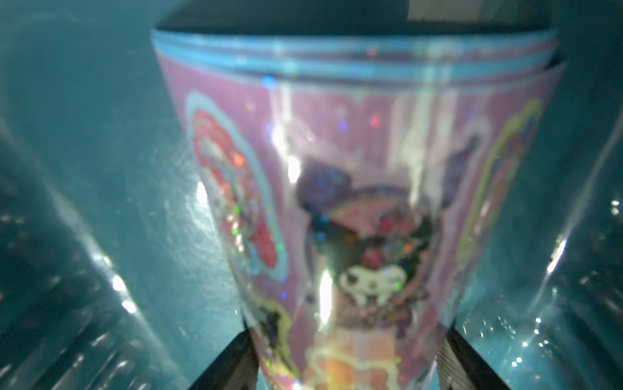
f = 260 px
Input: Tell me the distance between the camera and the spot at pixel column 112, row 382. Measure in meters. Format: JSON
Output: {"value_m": 0.108}
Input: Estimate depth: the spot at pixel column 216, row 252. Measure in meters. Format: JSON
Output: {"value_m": 0.081}
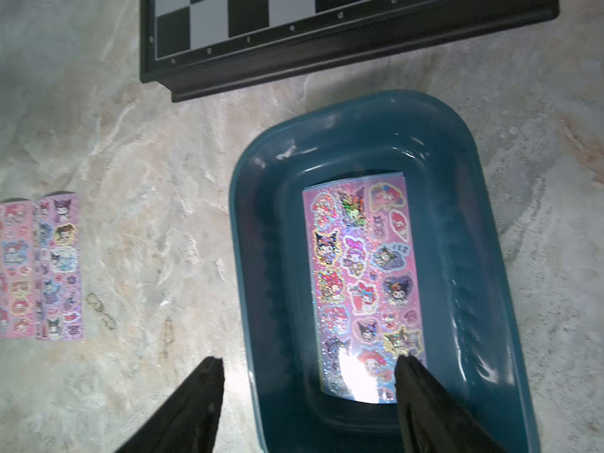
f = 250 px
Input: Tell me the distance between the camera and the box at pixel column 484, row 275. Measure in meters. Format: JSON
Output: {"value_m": 0.160}
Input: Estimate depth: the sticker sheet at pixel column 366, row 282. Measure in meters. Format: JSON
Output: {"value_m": 0.212}
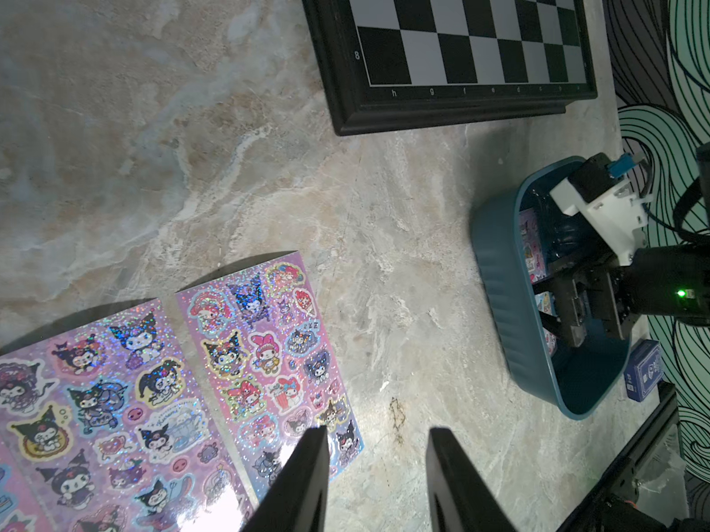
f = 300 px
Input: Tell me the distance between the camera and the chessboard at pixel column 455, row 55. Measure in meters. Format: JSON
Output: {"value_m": 0.264}
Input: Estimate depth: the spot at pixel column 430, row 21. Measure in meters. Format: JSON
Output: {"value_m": 0.253}
